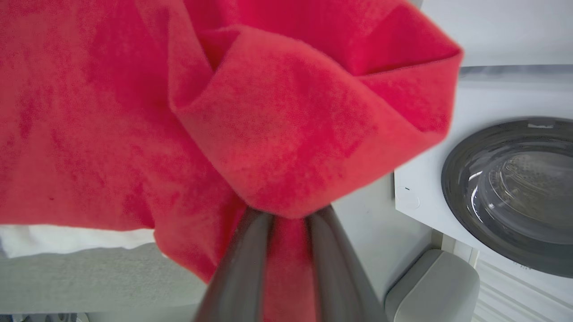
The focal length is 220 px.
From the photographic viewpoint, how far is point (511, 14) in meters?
0.467

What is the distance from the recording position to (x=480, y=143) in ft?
2.122

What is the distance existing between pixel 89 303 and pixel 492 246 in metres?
1.082

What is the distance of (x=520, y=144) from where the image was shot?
57.4 centimetres

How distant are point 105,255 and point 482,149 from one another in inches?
35.15

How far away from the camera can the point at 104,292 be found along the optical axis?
0.482 ft

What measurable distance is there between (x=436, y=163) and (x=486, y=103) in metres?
0.274

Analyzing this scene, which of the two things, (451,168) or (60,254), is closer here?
(60,254)

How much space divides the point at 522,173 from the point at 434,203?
0.888 feet

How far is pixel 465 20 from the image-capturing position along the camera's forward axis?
537 mm

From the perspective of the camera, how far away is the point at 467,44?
0.601 meters

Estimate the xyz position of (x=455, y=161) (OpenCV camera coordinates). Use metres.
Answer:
(0.583, 0.007, 0.741)

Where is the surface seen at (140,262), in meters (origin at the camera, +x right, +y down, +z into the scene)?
(-0.103, 0.073, 0.153)

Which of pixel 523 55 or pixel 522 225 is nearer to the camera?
pixel 523 55

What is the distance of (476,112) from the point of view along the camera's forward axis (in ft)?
2.082

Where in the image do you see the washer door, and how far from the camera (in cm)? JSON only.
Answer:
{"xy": [515, 192], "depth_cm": 65.9}

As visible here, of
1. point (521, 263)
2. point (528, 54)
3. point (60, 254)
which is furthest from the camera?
point (521, 263)

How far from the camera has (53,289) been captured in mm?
128
